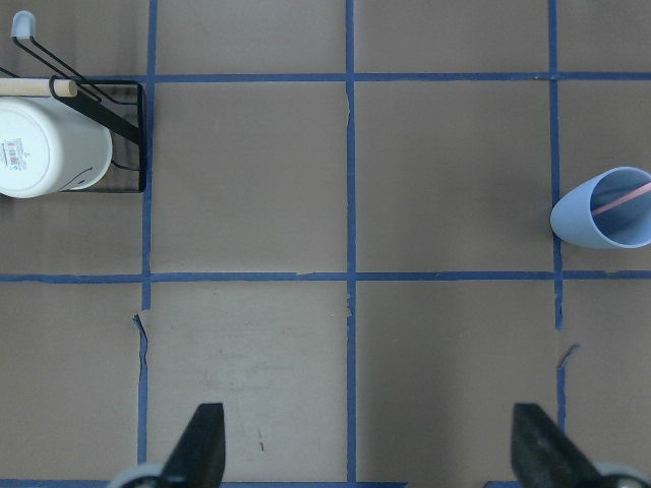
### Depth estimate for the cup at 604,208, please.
20.3 in

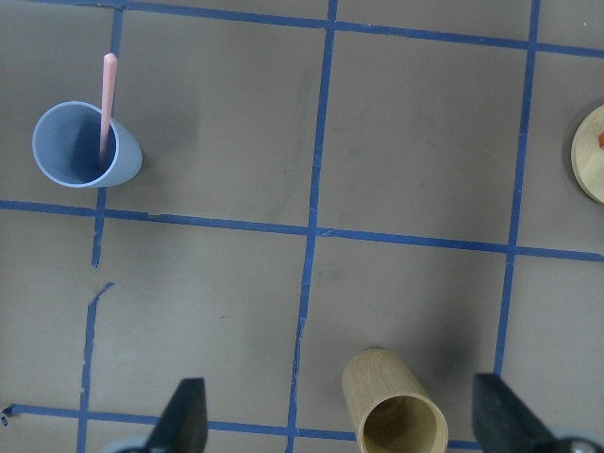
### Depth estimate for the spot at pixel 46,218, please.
19.9 in

